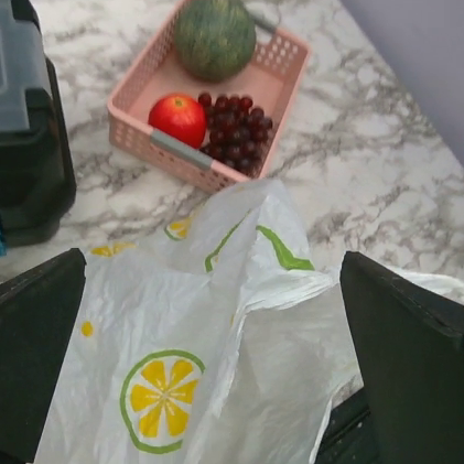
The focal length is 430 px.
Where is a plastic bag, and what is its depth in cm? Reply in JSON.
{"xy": [194, 391], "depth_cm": 27.1}
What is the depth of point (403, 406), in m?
0.10
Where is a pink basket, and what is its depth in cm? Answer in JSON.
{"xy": [269, 77], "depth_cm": 72.8}
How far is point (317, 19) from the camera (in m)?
0.85
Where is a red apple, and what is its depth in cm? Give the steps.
Location: (176, 115)
Edge pixels: (156, 103), (205, 129)
Size in pixels = sqrt((205 - 156)^2 + (129 - 103)^2) = 55 px
True size: about 7.1 cm
Distance from the camera = focal length * true size / size in pixels = 430 * 7.1 / 55 = 55.5 cm
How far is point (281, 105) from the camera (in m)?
0.65
